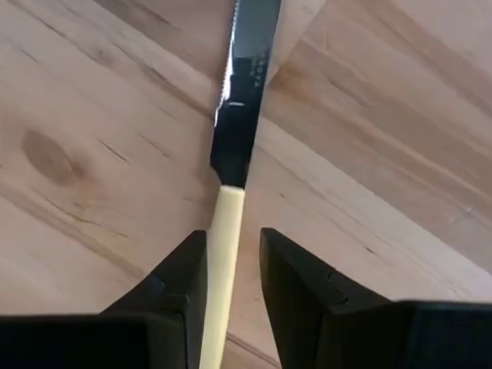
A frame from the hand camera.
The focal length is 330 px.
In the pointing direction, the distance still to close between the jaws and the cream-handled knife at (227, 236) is 22 mm.
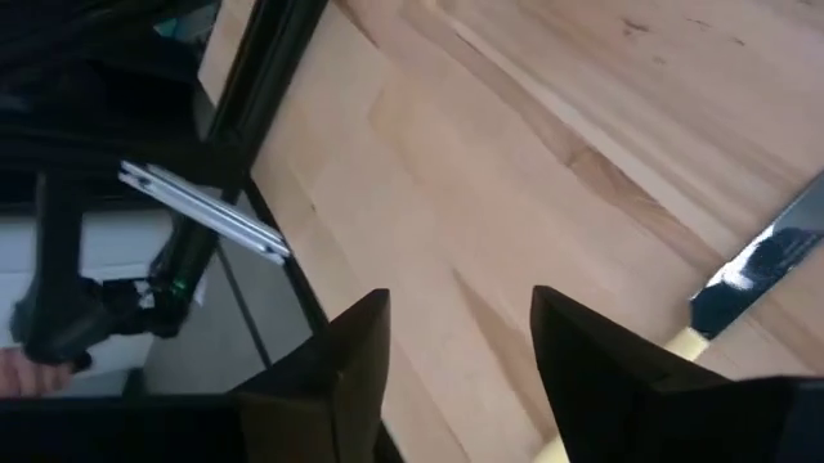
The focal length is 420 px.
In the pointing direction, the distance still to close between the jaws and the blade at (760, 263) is 47 mm.
